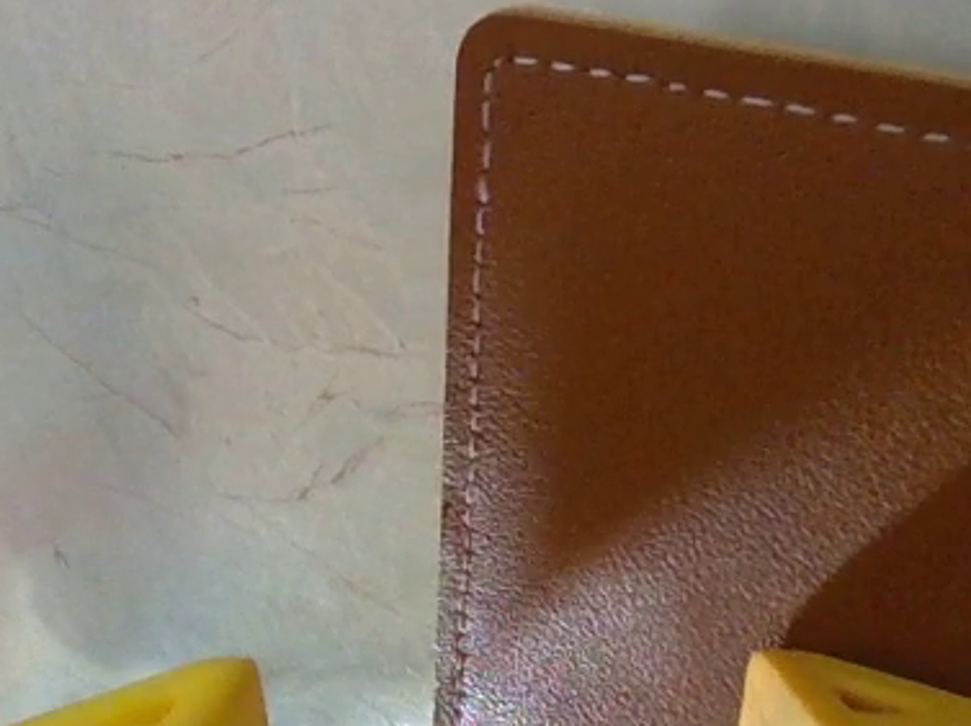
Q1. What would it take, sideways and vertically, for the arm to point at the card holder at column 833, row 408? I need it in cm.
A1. right 3 and up 3

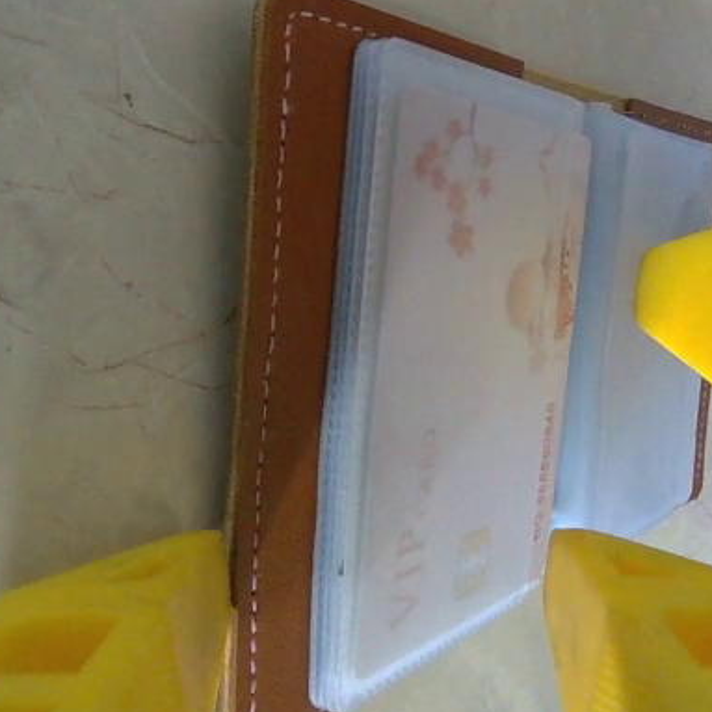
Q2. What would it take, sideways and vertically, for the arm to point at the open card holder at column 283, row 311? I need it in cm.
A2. left 1 and up 3

